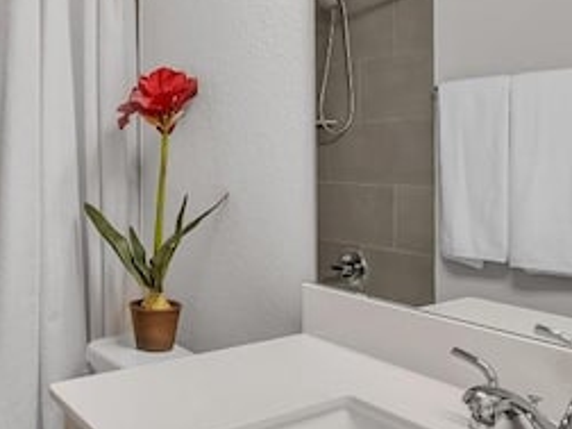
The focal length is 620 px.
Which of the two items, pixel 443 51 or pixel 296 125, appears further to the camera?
pixel 296 125

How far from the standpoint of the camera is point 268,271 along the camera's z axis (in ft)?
4.49

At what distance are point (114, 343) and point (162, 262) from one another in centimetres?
27

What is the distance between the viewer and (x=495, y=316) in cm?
101

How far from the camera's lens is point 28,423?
60.6 inches

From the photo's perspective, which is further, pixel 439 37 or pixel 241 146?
pixel 241 146

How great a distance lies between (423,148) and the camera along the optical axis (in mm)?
1106

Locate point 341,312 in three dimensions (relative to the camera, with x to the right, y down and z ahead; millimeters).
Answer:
(85, 170, 1197)

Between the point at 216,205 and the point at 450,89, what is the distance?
0.61m

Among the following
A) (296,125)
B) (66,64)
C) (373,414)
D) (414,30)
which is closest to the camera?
(373,414)

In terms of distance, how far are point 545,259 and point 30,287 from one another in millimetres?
1125

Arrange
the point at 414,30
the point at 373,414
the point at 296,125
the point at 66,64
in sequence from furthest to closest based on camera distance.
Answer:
the point at 66,64 > the point at 296,125 > the point at 414,30 > the point at 373,414

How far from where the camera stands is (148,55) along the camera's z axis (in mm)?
1669

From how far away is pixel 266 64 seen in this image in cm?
133

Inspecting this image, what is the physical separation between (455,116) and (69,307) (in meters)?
1.07

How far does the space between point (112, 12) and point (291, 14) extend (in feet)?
2.09

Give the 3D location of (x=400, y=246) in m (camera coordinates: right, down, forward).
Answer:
(0.18, 0.05, 1.14)

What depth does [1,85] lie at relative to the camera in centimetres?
145

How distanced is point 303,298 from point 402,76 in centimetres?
47

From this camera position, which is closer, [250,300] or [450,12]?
[450,12]

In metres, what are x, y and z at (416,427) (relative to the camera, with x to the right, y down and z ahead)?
(0.15, 0.26, 0.87)

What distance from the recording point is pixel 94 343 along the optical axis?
1.52m

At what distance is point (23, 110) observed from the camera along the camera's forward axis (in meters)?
1.44
